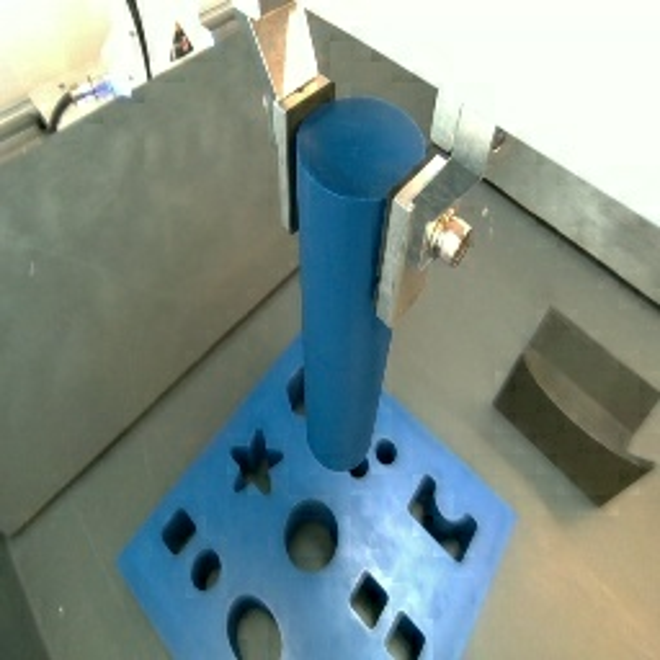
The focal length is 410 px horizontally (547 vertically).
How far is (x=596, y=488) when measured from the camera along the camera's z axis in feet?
1.230

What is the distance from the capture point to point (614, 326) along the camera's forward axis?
481mm

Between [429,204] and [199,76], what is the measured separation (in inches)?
15.82

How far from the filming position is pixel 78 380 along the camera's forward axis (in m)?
0.379

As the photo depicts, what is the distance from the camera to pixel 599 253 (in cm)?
52.2

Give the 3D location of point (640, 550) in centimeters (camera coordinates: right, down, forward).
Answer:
(29.1, 14.9, 36.6)

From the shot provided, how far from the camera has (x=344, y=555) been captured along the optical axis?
31.2cm

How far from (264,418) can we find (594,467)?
0.303 meters

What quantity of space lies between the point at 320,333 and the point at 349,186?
0.049m

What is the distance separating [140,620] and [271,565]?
0.124 metres

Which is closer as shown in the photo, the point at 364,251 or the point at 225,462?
the point at 364,251

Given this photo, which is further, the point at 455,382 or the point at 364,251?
the point at 455,382

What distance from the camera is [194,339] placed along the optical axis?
0.440 metres

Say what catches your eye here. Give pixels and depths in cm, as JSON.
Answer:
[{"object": "flat blue block", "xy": [233, 555], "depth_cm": 31.1}, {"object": "long blue peg", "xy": [349, 284], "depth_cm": 13.0}]

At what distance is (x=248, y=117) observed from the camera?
0.463 m

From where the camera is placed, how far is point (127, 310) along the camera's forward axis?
15.78 inches

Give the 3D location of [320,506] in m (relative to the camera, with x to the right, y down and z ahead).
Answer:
(-0.001, 0.109, 0.337)
